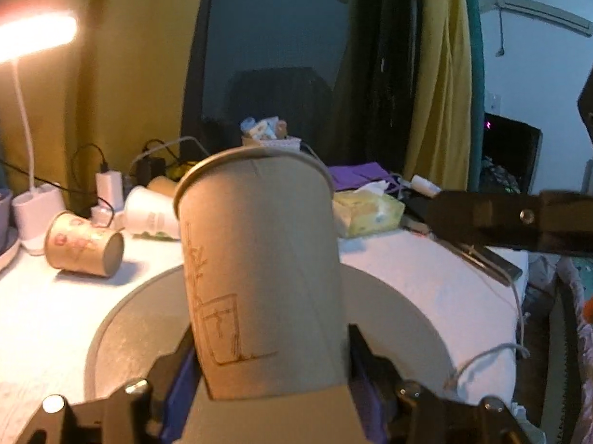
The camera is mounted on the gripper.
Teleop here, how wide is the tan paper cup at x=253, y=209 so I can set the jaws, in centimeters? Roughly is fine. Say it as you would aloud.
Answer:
five centimetres
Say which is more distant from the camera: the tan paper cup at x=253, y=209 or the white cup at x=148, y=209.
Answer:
the white cup
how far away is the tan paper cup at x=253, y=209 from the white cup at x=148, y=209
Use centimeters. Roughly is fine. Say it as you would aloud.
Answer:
thirty-two centimetres
